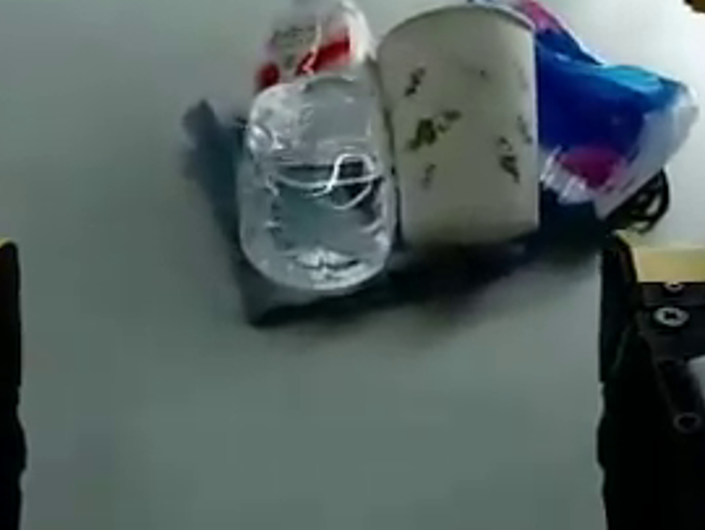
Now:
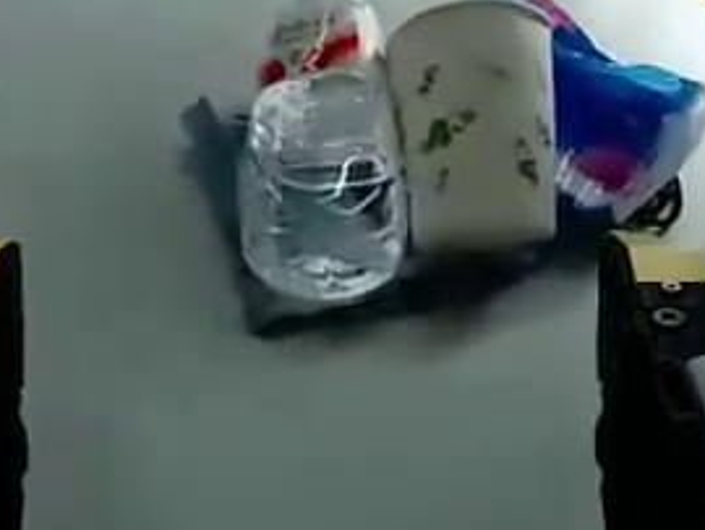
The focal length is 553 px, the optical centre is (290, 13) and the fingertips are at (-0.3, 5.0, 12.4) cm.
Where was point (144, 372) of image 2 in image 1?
[147, 360]
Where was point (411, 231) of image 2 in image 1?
[400, 225]
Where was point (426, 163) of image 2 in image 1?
[413, 160]
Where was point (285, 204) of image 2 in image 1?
[281, 200]
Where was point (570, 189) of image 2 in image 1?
[554, 185]
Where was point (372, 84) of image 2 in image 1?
[363, 87]
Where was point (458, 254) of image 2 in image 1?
[445, 247]
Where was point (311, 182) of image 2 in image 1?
[305, 179]
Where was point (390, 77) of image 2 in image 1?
[381, 79]
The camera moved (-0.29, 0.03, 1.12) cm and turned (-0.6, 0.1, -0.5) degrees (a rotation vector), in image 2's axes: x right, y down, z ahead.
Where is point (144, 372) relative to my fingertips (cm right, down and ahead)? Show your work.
Same point in image 1: (147, 360)
Lens distortion: too large to triangulate
Depth ≈ 14.8 cm
Right of the camera ≈ -4.8 cm
Down from the camera ≈ 11.7 cm
From the fingertips = (right, down, depth) - fingertips = (-4.8, 11.7, 14.8) - (-0.3, 5.0, 12.4) = (-4.5, 6.7, 2.4) cm
If I closed now, would that point be between the fingertips? no
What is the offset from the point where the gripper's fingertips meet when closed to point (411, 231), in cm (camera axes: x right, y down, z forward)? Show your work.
Same point in image 1: (400, 225)
Lens distortion: too large to triangulate
Depth ≈ 17.8 cm
Right of the camera ≈ 4.2 cm
Down from the camera ≈ 7.5 cm
From the fingertips = (right, down, depth) - fingertips = (4.2, 7.5, 17.8) - (-0.3, 5.0, 12.4) = (4.5, 2.5, 5.4) cm
If I closed now, would that point be between the fingertips? no
